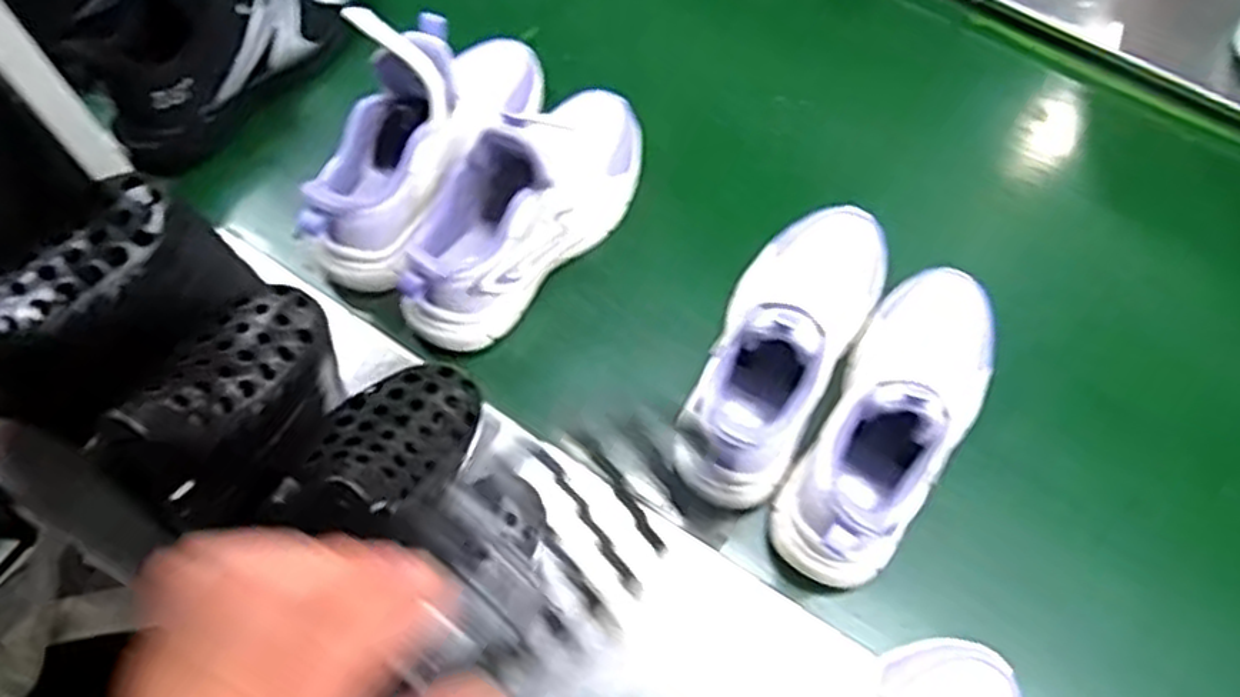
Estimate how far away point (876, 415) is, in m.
0.57
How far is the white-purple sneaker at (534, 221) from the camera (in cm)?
68.1
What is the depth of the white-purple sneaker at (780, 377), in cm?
63.7
